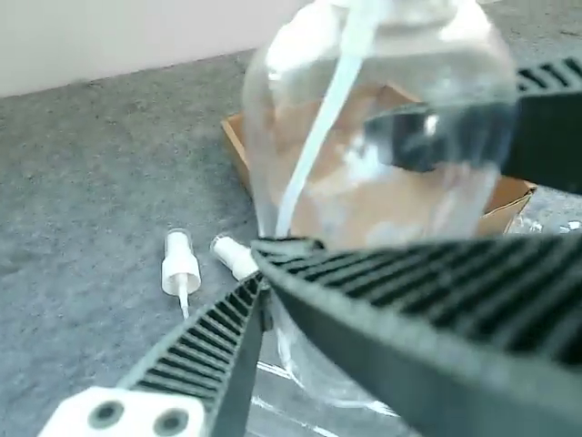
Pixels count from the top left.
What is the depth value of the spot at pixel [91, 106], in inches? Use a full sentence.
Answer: The spot at pixel [91, 106] appears at a camera distance of 17.3 in.
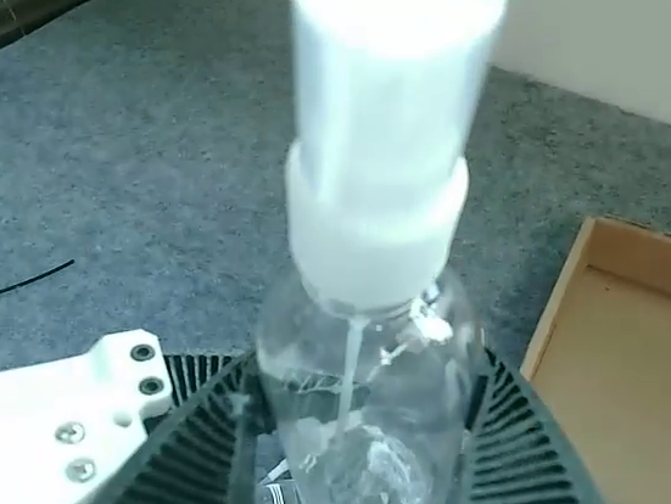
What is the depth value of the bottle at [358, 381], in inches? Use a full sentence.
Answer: The bottle at [358, 381] appears at a camera distance of 4.1 in.
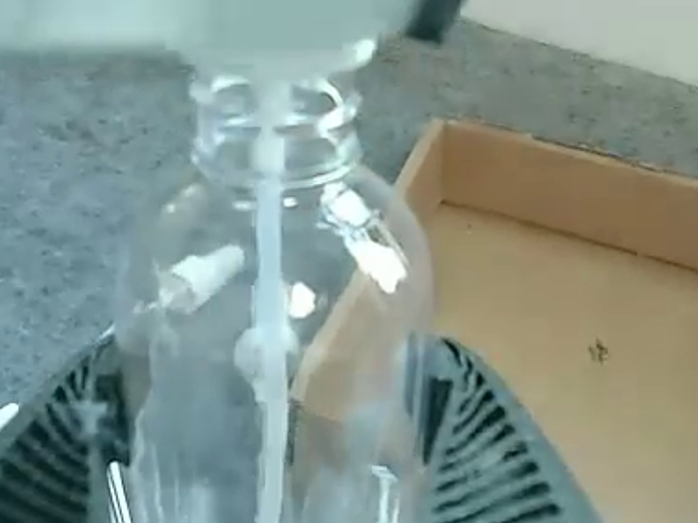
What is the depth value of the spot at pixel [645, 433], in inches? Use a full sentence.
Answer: The spot at pixel [645, 433] appears at a camera distance of 11.0 in.
